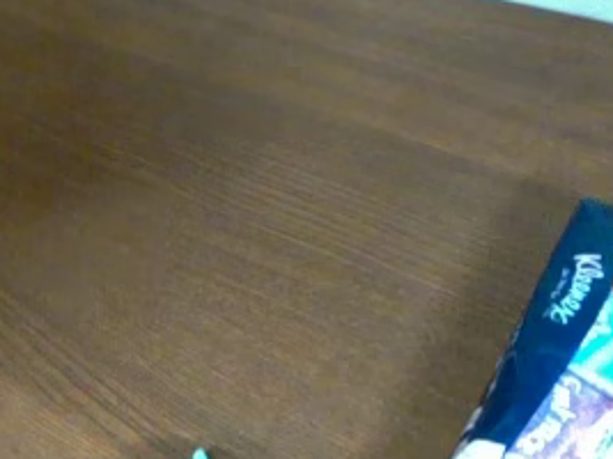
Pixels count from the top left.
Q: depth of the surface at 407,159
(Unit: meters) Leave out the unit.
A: 0.53
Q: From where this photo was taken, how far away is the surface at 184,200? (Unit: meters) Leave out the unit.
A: 0.52
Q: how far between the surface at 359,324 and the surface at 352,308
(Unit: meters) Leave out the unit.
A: 0.01
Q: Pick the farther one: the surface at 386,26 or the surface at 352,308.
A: surface at 386,26
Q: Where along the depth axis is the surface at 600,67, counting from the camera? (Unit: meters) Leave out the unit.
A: 0.56
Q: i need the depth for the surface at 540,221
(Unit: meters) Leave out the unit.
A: 0.49
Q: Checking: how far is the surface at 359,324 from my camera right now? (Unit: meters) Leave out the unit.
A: 0.46
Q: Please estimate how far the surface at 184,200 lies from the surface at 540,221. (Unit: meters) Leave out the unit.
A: 0.23
